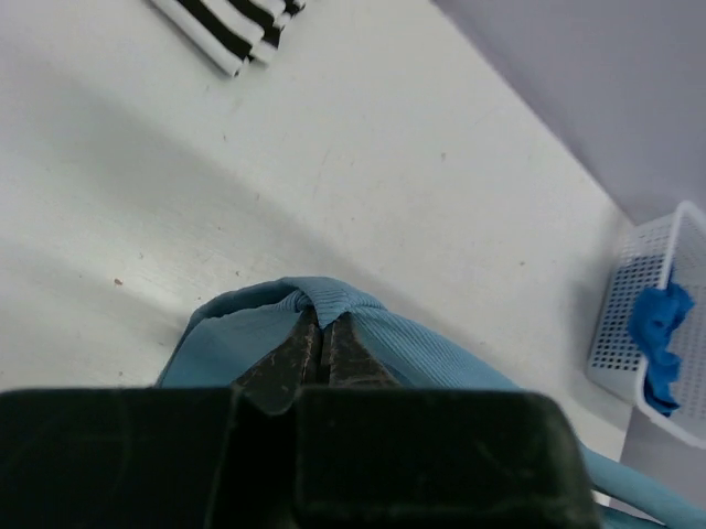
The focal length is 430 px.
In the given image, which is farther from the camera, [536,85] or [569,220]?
[569,220]

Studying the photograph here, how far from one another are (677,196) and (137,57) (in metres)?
0.80

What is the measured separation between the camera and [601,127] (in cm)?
64.2

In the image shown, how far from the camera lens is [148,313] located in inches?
15.35

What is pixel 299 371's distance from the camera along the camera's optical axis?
0.09 m

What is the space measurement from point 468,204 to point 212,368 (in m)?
0.48

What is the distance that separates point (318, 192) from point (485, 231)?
0.26m

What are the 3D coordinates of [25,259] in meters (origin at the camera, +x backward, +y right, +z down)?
(-0.346, -0.258, -0.007)

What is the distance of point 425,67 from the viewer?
0.56m

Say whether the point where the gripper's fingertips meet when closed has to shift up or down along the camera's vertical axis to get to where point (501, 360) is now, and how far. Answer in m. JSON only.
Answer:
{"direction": "down", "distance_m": 0.115}

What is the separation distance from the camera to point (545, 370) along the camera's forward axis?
66.4cm

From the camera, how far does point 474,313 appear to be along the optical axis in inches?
23.26

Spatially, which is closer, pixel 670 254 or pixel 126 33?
pixel 126 33

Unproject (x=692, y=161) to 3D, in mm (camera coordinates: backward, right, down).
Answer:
(-628, 510, -157)

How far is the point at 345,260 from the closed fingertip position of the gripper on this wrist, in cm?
34.4

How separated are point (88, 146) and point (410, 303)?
376mm

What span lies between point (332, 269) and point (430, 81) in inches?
11.29

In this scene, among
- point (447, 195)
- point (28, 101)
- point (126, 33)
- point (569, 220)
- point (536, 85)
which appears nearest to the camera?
point (28, 101)

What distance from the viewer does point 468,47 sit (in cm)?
59.8

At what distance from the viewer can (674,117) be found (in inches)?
22.71

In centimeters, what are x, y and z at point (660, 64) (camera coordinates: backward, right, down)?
(-52.1, 38.4, -24.8)

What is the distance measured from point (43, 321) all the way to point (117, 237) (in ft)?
0.29

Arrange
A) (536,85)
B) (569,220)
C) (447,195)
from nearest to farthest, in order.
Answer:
(447,195), (536,85), (569,220)

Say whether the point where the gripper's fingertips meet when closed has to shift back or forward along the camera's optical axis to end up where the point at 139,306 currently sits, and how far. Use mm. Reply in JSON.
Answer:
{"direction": "forward", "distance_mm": 237}

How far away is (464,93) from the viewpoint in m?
0.59

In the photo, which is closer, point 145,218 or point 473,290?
point 145,218

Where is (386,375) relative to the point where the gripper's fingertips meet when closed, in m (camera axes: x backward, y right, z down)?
(0.062, 0.014, 0.005)
